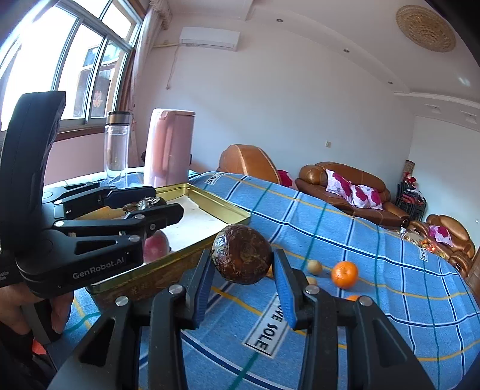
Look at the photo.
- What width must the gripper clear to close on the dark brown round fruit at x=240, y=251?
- 3.7 centimeters.
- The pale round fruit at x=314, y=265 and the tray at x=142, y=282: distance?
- 25.0 centimeters.
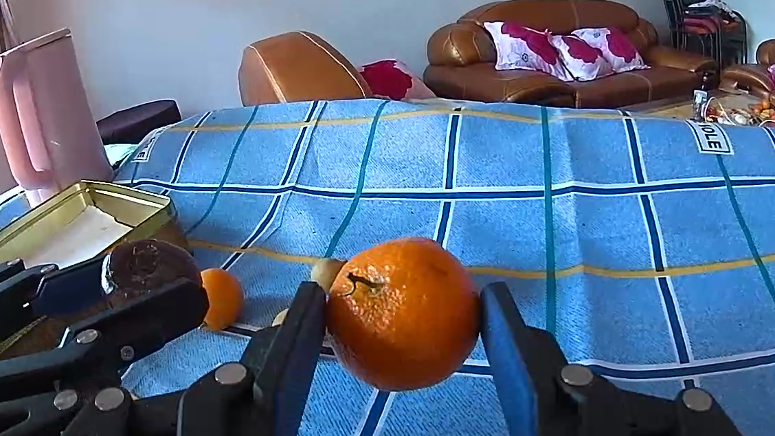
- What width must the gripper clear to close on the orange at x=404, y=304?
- 4.2 centimeters.
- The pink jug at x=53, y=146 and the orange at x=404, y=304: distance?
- 51.2 centimeters.
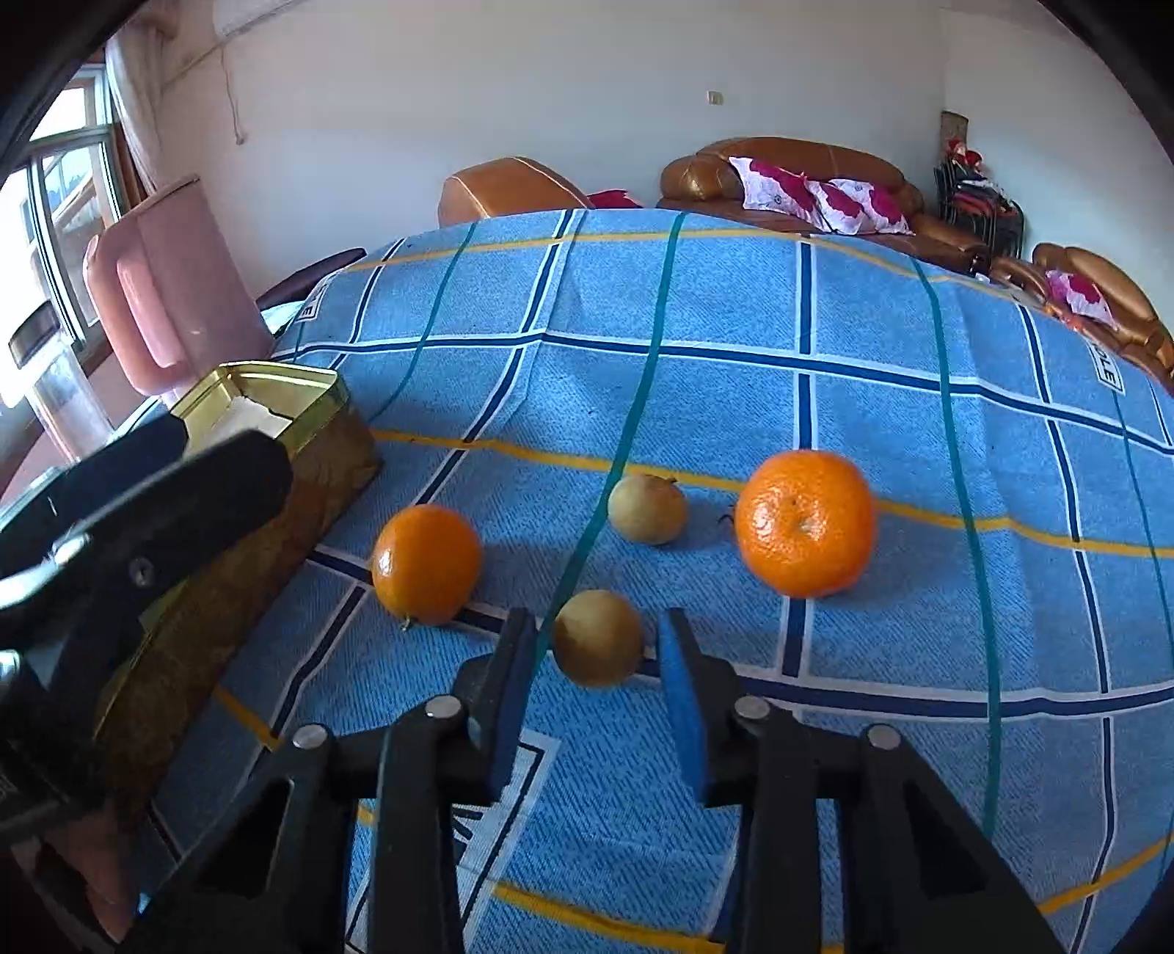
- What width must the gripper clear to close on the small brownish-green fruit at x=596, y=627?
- 2.4 centimeters.
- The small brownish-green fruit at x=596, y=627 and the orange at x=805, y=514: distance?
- 6.5 centimeters.
